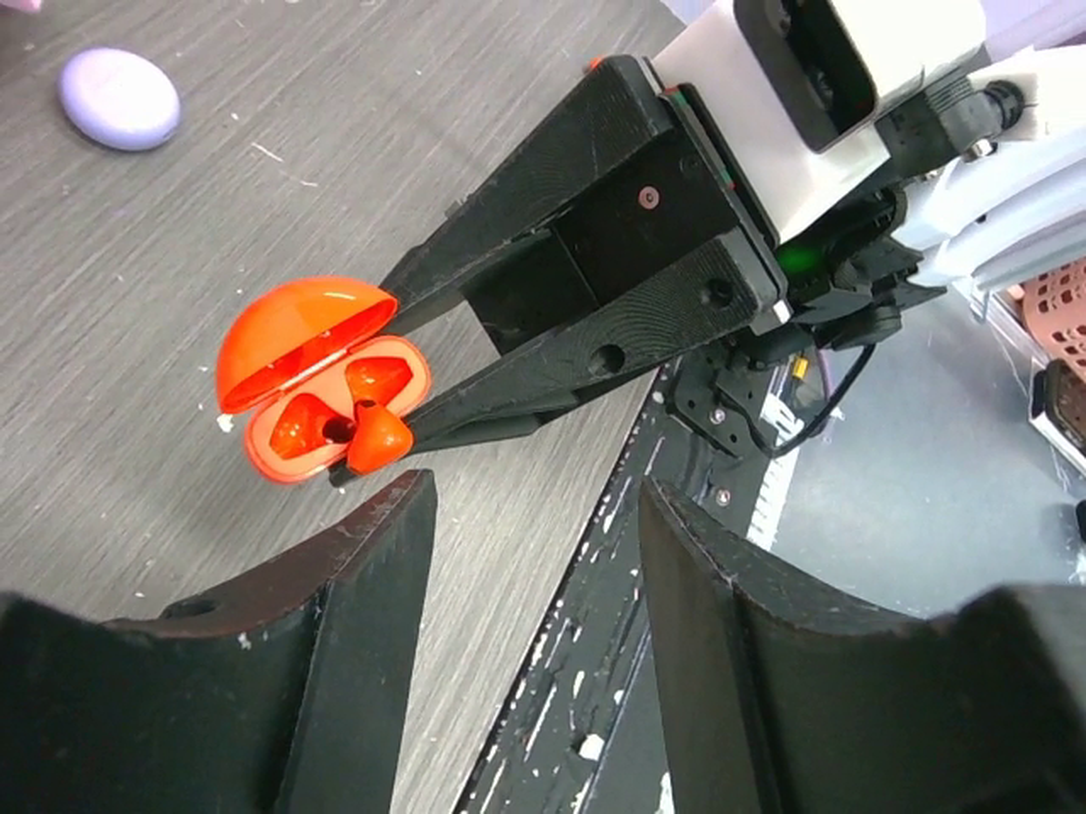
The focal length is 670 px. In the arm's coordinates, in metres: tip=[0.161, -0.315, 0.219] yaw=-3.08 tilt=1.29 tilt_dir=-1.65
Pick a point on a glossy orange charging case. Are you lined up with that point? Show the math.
Glossy orange charging case: at (292, 346)
Spot straight below the gripper: (343, 581)
Gap right in the image ≈ -0.054 m
Gap up in the image ≈ 0.025 m
Image right, in the arm's axes = (cos(yaw), sin(yaw)) = (cos(-3.08), sin(-3.08)) = (-0.998, -0.062)
Image up, in the arm's axes = (-sin(yaw), cos(yaw)) = (0.062, -0.998)
Move = gap right · image right + gap up · image up = -0.054 · (-0.998, -0.062) + 0.025 · (0.062, -0.998) = (0.055, -0.022) m
Goal = tip + move = (0.161, -0.315) + (0.055, -0.022) = (0.216, -0.337) m
Length of the move = √(0.055² + (-0.022)²) = 0.059 m
Lined up (within 0.02 m)? 0.059 ≥ 0.02, so no
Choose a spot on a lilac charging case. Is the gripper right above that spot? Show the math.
Lilac charging case: at (119, 97)
Spot straight below the gripper: (343, 581)
Gap right in the image ≈ -0.134 m
Gap up in the image ≈ 0.208 m
Image right, in the arm's axes = (cos(yaw), sin(yaw)) = (cos(-3.08), sin(-3.08)) = (-0.998, -0.062)
Image up, in the arm's axes = (-sin(yaw), cos(yaw)) = (0.062, -0.998)
Move = gap right · image right + gap up · image up = -0.134 · (-0.998, -0.062) + 0.208 · (0.062, -0.998) = (0.147, -0.199) m
Goal = tip + move = (0.161, -0.315) + (0.147, -0.199) = (0.308, -0.514) m
Length of the move = √(0.147² + (-0.199)²) = 0.247 m
Lined up (within 0.02 m)? 0.247 ≥ 0.02, so no
